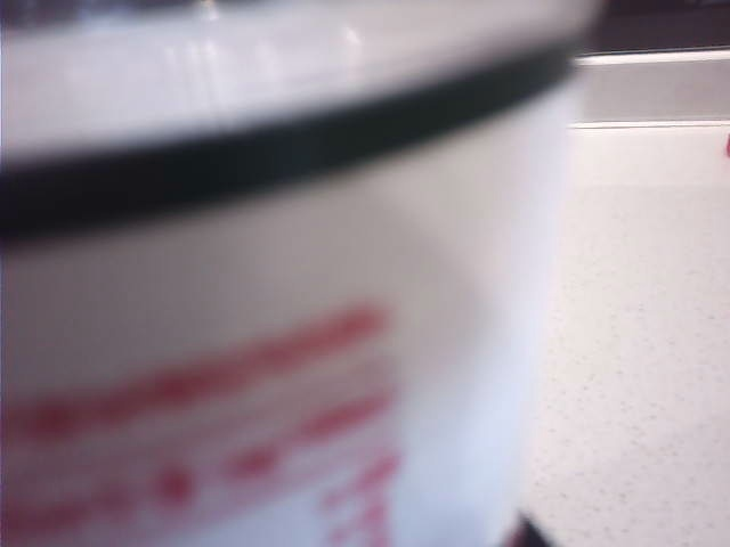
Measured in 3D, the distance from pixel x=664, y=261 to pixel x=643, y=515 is 15 centimeters.
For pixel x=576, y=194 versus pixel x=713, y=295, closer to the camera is pixel x=713, y=295.
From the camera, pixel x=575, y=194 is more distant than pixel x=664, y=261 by 8 centimeters.
